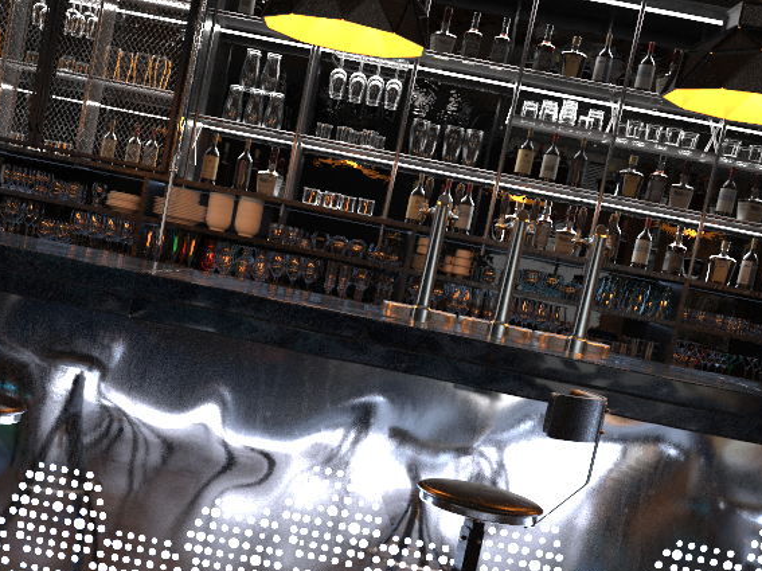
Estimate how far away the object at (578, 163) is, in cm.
663.3
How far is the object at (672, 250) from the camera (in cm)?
664.9
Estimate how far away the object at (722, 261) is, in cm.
664.0
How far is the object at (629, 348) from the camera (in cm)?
663.4
